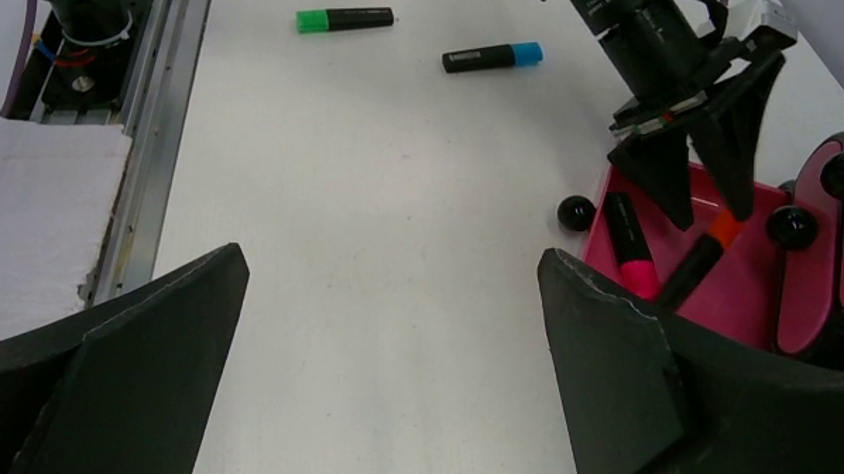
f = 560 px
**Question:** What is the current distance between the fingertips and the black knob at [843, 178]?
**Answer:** 31.5 cm

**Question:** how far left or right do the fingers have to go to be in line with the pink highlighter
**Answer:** 17.5 cm to the right

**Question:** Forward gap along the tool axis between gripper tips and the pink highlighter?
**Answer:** 17.6 cm

